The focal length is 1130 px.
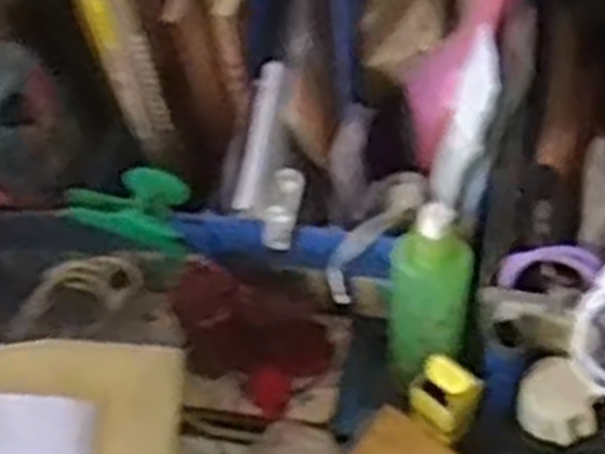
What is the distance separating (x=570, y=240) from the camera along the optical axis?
644 mm

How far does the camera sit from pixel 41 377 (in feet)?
1.96

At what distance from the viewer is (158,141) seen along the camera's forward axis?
73.2 cm

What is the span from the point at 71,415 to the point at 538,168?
304 millimetres

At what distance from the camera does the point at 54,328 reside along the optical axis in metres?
0.74

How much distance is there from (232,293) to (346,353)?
0.331 feet

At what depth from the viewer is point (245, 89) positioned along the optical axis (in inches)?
28.59

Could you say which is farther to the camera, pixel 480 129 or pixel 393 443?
pixel 393 443

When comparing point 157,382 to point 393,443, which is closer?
point 157,382

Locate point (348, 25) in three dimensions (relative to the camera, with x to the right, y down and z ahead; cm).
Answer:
(2.9, -12.4, 69.9)

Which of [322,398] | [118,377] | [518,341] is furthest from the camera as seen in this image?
[322,398]

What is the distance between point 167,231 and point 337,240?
0.334 ft

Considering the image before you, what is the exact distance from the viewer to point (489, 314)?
66.7 centimetres

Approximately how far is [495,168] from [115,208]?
0.23 meters

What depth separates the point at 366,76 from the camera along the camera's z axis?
2.431 ft

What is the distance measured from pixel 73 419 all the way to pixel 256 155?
0.623 feet

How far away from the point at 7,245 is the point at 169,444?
0.26 m

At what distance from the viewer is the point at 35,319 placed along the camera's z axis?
74.8 centimetres

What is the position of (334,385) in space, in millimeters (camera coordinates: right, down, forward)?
(21, 104, 747)

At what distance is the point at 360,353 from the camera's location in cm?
75.6

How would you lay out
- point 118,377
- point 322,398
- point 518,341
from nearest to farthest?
point 118,377, point 518,341, point 322,398

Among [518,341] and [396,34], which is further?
[396,34]

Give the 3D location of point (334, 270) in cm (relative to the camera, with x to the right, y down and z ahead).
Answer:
(1.9, 2.6, 67.2)
